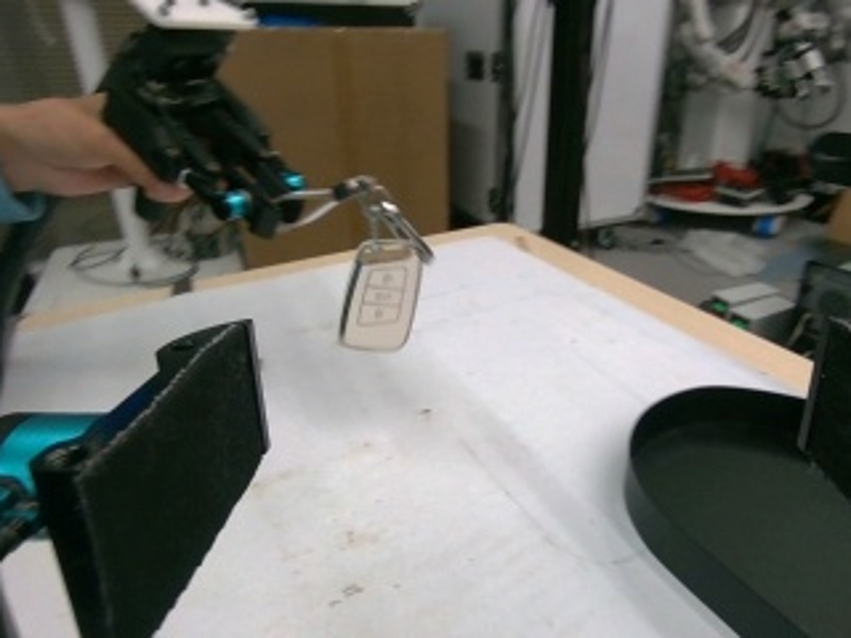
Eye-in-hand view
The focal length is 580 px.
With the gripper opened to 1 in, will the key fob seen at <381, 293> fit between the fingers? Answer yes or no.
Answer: No.
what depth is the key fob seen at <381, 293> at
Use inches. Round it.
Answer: 12 in.
